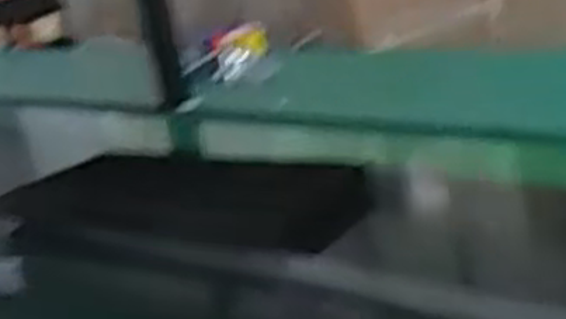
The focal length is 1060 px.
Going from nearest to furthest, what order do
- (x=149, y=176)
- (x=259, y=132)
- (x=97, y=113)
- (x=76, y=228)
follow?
(x=76, y=228) → (x=149, y=176) → (x=259, y=132) → (x=97, y=113)

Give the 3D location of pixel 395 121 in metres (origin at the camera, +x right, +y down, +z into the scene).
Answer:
(0.163, -0.055, 1.556)

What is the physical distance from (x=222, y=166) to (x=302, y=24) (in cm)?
99.9

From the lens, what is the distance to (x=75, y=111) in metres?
2.278

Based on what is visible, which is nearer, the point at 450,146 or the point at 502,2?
the point at 450,146

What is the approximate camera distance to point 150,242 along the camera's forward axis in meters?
1.270

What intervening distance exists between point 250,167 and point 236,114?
387 mm

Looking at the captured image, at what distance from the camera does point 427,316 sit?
3.070ft

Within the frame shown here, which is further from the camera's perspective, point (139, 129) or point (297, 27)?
point (297, 27)

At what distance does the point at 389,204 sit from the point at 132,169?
0.427m

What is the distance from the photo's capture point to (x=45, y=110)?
94.59 inches

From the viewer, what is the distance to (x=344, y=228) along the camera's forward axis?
1.311m

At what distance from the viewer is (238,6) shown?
242.9 centimetres

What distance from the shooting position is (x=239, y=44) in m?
2.113

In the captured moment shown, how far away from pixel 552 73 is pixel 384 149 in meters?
0.264

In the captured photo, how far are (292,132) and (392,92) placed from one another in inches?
7.00

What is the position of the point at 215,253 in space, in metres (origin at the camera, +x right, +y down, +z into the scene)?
(-0.076, 0.106, 1.196)

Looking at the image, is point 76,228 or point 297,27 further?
point 297,27

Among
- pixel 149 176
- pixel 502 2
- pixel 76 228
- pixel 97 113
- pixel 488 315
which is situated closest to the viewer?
pixel 488 315

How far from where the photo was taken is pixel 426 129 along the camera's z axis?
4.907 ft

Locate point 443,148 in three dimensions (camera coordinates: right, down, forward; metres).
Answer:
(0.212, -0.015, 1.426)

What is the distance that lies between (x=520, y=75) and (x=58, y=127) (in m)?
1.135

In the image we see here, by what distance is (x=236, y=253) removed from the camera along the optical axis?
46.31 inches
